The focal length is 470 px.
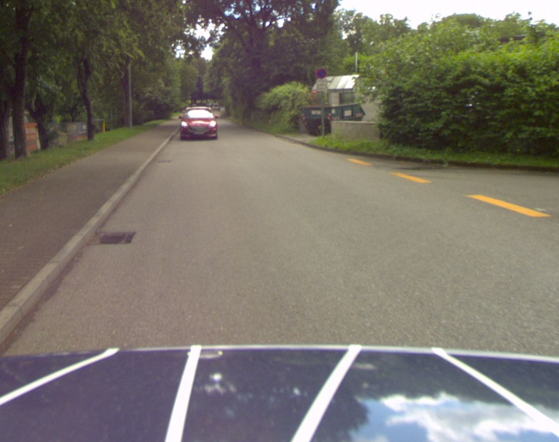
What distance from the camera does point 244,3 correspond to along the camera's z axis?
40.8m

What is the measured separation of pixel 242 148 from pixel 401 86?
6619mm

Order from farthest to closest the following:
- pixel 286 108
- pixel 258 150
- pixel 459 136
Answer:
pixel 286 108 → pixel 258 150 → pixel 459 136

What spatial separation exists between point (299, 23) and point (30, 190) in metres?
37.1

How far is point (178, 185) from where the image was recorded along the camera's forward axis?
10277 mm

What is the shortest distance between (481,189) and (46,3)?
30.9ft

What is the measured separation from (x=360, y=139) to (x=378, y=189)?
6794 millimetres

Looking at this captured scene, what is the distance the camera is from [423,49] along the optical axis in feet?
43.7

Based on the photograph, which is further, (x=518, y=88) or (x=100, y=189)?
(x=518, y=88)

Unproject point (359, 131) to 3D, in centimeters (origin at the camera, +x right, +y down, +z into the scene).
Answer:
(262, -306, 1653)

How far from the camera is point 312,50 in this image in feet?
127

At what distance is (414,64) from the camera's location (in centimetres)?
1438

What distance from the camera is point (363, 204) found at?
827cm

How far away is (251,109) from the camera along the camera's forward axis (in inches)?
1699

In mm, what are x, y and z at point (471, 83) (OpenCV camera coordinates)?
(4737, -3490, 12426)

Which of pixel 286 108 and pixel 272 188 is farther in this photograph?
pixel 286 108

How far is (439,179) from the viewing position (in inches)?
432

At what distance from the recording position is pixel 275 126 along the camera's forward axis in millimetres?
28006

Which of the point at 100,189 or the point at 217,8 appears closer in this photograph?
the point at 100,189

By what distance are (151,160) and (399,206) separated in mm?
8088

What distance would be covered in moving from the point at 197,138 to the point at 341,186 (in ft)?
52.1

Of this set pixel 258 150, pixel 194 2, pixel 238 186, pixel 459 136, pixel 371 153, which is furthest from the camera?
pixel 194 2

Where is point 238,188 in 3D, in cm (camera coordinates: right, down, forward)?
(-90, -66, 978)
